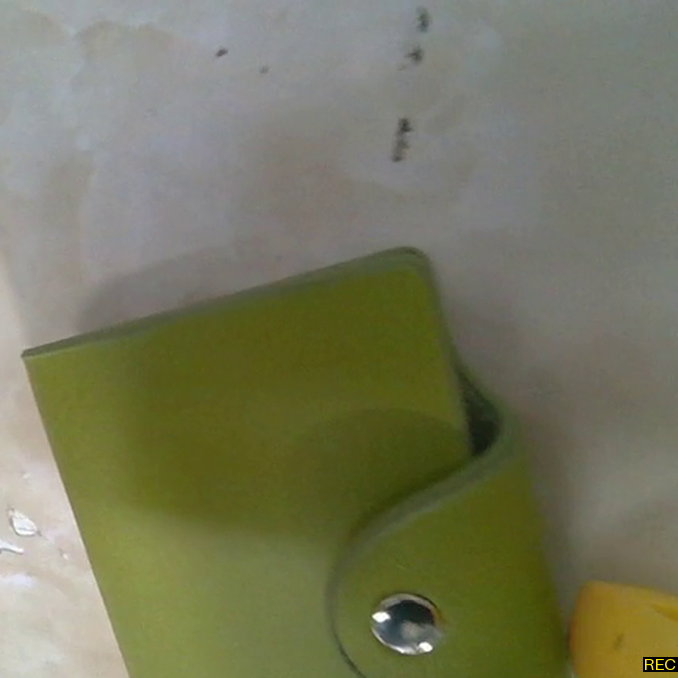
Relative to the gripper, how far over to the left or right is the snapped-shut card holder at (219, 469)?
Left by 0.3 in.

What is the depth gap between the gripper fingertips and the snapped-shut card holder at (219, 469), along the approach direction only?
0.5 in.

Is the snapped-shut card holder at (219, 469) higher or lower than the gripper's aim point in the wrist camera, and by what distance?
Up by 0.7 in.

